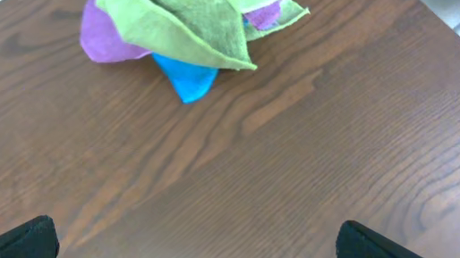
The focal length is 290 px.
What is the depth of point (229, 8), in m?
0.28
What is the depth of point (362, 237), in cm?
8.3
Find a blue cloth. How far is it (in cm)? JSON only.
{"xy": [191, 78], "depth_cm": 33.4}
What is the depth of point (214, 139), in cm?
32.6
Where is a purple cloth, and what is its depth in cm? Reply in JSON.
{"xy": [263, 16], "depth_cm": 29.5}
